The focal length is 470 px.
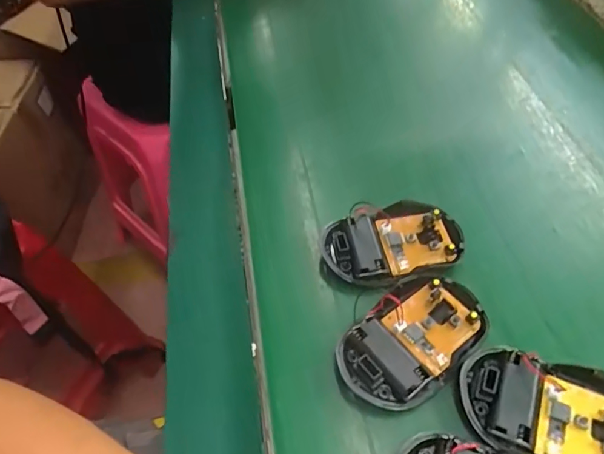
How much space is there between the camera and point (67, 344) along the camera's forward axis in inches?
30.32

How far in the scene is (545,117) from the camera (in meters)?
0.421

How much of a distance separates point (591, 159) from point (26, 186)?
137.5cm

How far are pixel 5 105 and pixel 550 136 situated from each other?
1.145m

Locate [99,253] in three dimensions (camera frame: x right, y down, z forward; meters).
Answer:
(-0.589, 0.077, 1.370)

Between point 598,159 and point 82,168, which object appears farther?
point 82,168

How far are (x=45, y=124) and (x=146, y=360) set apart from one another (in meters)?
0.661

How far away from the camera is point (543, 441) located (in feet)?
0.801

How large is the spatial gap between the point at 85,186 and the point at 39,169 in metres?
0.124

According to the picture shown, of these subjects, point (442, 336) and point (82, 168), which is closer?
point (442, 336)

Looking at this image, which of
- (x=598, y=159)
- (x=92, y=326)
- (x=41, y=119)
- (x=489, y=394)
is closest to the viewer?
(x=489, y=394)

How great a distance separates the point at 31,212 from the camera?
1358 mm

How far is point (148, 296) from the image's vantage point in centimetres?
143.0

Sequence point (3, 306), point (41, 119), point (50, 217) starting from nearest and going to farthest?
point (3, 306), point (41, 119), point (50, 217)

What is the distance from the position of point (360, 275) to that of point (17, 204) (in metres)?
1.336

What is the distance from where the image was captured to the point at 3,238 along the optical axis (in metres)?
0.700

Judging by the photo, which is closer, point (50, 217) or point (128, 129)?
point (128, 129)

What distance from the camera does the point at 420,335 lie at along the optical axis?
0.927ft

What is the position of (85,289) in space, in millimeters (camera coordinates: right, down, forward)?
(-392, 113, 851)

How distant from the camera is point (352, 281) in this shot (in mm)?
310

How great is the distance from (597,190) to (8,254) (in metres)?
0.754

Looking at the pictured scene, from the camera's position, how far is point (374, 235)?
325 millimetres

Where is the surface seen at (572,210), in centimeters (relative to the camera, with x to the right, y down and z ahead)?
(20.4, -1.3, 35.5)
